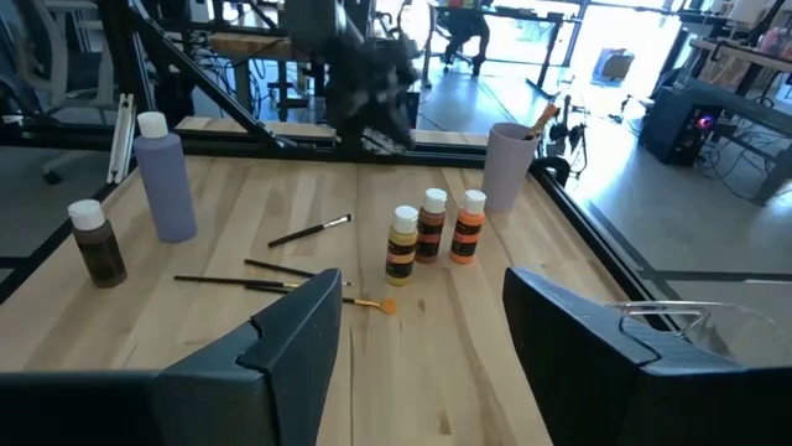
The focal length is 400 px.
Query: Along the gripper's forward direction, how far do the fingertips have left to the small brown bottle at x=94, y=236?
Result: 0.283 meters
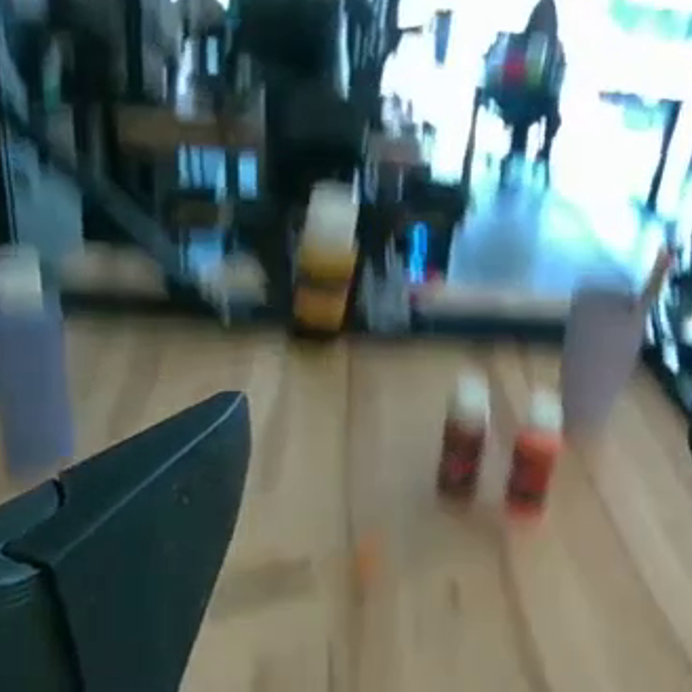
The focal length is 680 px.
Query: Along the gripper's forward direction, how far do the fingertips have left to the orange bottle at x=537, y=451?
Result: 0.348 meters
